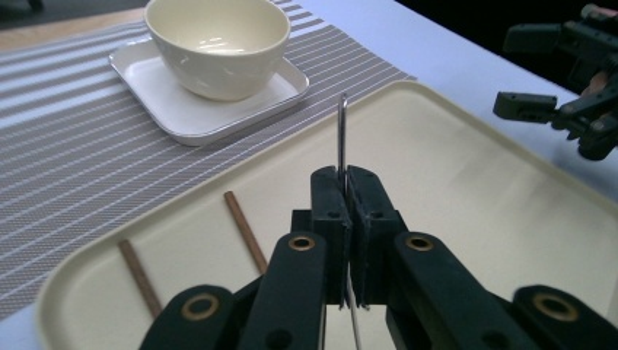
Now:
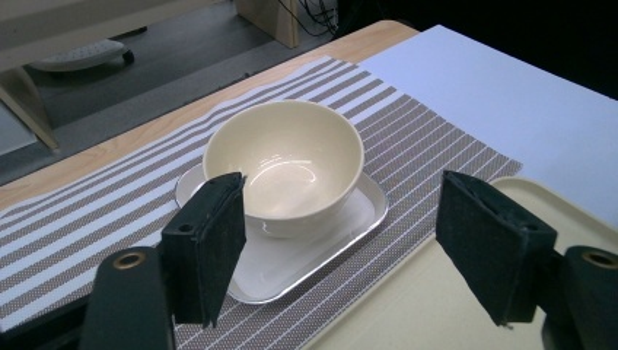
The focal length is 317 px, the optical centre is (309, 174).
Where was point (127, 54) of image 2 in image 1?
[33, 1]
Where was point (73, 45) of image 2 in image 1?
out of view
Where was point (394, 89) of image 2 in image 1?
[322, 20]
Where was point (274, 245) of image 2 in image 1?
[207, 110]
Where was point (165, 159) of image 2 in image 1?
[97, 43]
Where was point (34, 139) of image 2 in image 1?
out of view
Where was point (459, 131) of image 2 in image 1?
[372, 54]
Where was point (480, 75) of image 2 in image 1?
[392, 21]
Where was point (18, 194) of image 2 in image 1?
out of view
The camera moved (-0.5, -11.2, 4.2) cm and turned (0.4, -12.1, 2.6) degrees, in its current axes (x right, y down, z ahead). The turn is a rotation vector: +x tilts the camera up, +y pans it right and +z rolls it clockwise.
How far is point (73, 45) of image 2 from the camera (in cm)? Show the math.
In image 1: out of view, so can't triangulate
Depth by eye: about 107.9 cm
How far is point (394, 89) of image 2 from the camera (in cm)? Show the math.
In image 1: (322, 20)
Lens distortion: small
With the camera's turn undone = (322, 20) rotated by (-0.4, 12.1, -2.6) degrees = (383, 16)
Shift in y = 16 - 89 = -73 px
Pixels from centre = 16 - 174 = -158 px
Depth = (focal length * move down - pixels from centre * move ahead) / shift = (317 * (-11.2) - (-158) * 4.2) / (-73) = (-3550.4 - (-663.6)) / (-73) = -2886.8 / (-73) = 39.5 cm
